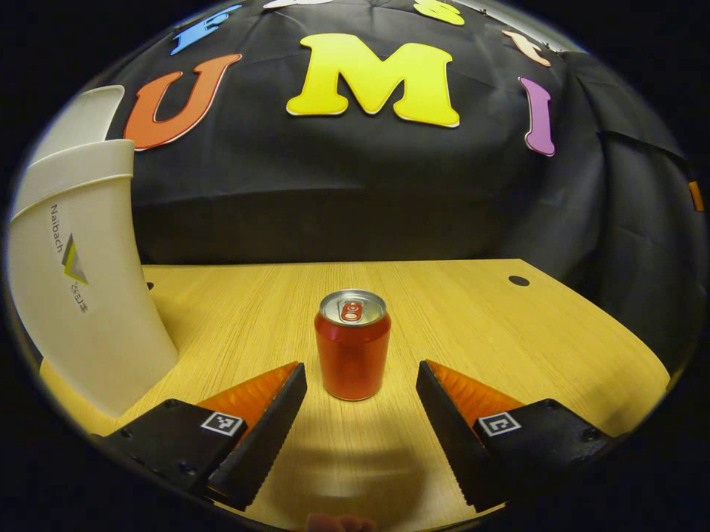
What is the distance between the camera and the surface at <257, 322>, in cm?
The surface at <257, 322> sits about 31.2cm away.
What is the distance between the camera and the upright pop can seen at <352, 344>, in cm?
The upright pop can seen at <352, 344> sits about 16.4cm away.
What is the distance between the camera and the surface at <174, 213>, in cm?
The surface at <174, 213> sits about 38.6cm away.
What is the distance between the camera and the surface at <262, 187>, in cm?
The surface at <262, 187> sits about 40.2cm away.
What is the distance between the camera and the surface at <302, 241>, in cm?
The surface at <302, 241> sits about 47.8cm away.
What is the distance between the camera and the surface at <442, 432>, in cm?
The surface at <442, 432> sits about 8.2cm away.
